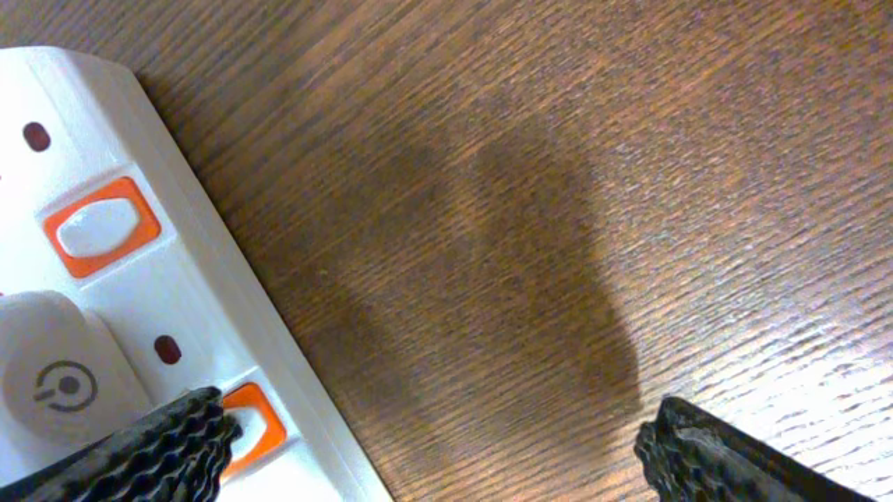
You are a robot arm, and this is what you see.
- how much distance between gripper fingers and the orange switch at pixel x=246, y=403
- 44 mm
